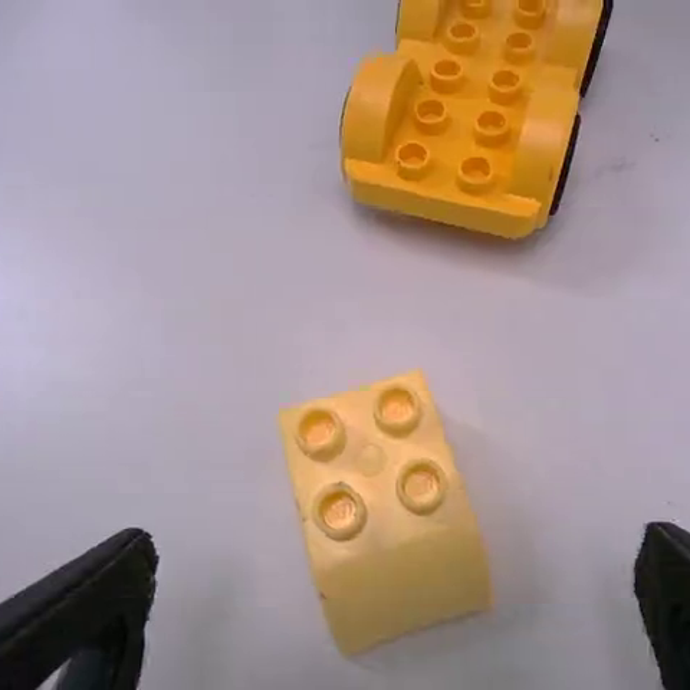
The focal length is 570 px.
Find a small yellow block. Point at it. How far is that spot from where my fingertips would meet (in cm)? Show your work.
Where the fingertips would meet: at (399, 558), depth ~ 9.5 cm
Small yellow block: at (388, 523), depth ~ 10.6 cm
Ahead = object depth - fingertip depth = 10.6 - 9.5 = 1.1 cm
Right of the fingertips ~ -0.2 cm
Down from the fingertips ~ -0.3 cm
Distance = sqrt(ahead**2 + right**2 + down**2) = sqrt(1.1**2 + (-0.2)**2 + (-0.3)**2) = 1.2 cm
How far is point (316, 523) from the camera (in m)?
0.10
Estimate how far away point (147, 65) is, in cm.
19.5
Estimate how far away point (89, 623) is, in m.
0.08
